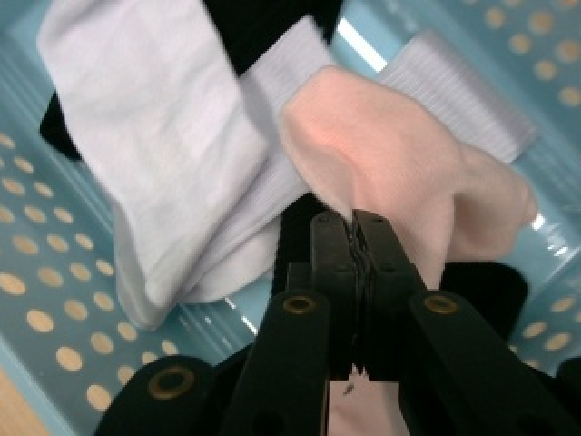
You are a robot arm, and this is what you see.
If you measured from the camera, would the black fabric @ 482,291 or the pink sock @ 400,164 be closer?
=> the pink sock
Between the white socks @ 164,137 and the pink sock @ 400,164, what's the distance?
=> 10.4 centimeters
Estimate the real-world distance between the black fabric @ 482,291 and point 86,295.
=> 15.4 centimeters
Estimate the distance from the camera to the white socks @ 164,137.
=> 17.1 centimeters
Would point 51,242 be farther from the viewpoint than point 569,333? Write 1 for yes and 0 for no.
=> 1
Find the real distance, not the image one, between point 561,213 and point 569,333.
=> 6.1 centimeters
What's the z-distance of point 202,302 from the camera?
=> 18.7 centimeters
